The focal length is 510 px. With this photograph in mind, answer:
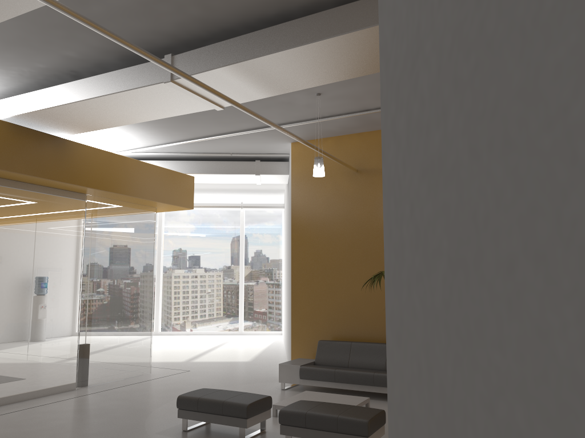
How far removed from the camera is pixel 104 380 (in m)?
8.91

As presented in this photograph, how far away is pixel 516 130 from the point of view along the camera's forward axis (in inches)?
29.5

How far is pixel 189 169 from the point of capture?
11.0m

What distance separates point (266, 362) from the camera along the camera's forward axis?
11290mm

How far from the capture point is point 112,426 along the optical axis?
6188 millimetres

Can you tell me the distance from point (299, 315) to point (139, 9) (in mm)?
6081

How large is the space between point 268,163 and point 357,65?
19.1 feet

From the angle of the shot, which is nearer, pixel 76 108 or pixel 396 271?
pixel 396 271

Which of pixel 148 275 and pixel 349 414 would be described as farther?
pixel 148 275

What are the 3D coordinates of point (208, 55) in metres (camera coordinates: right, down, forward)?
(-0.91, -1.78, 5.50)

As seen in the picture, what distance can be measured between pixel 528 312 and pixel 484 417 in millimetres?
251

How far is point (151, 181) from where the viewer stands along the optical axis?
31.3ft

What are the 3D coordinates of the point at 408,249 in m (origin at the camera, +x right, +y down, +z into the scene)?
(0.31, 0.08, 1.34)

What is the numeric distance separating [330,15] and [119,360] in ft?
23.6

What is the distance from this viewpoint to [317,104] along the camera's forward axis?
786 centimetres

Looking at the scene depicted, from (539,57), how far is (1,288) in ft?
26.9

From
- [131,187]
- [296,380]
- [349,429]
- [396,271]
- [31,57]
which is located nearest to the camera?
[396,271]

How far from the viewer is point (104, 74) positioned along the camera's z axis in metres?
6.25

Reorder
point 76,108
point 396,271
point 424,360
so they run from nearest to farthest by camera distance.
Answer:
point 424,360 < point 396,271 < point 76,108

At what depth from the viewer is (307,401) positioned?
18.7ft

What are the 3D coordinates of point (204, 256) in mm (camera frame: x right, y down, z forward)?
(-3073, 1303, 17640)

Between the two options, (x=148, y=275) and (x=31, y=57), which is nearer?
(x=31, y=57)

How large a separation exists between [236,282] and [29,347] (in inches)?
397
